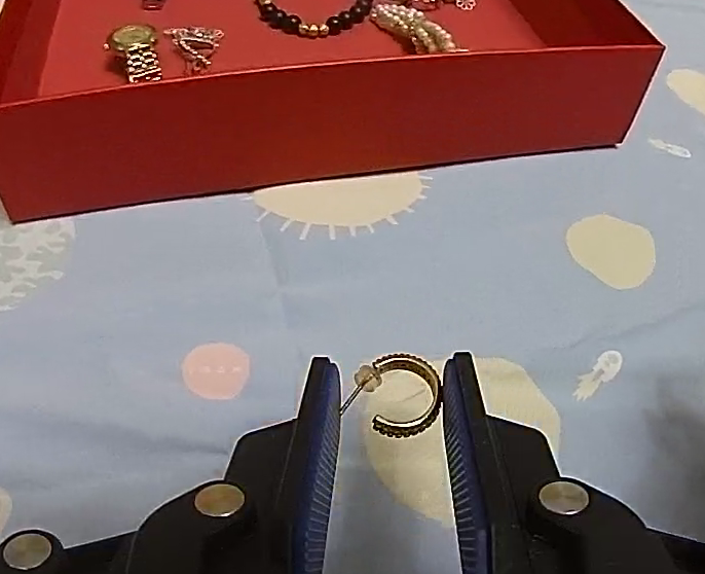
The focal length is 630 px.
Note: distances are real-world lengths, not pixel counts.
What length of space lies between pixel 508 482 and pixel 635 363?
11.7 centimetres

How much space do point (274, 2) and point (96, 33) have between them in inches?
3.50

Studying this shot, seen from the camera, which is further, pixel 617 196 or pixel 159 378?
pixel 617 196

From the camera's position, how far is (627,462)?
16.4 cm

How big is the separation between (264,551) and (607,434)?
12.5 centimetres

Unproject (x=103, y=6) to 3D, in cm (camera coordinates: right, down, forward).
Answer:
(-12.7, -13.6, 27.8)

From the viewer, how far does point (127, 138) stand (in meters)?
0.182

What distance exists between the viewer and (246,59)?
26.0cm

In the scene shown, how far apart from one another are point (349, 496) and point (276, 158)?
0.357 ft

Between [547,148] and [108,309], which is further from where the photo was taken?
[547,148]

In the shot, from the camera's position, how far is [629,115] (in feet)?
0.748

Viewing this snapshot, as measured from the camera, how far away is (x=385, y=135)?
8.14 inches

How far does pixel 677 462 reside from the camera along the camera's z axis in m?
0.164

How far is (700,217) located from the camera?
0.732 feet

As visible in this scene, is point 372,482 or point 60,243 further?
point 60,243

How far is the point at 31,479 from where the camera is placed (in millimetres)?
149

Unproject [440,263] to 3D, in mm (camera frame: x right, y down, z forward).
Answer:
(28, -7, 202)

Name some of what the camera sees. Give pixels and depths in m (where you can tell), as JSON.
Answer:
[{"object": "gold hoop earring", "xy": [406, 397]}, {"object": "red tray", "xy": [311, 138], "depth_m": 0.200}]
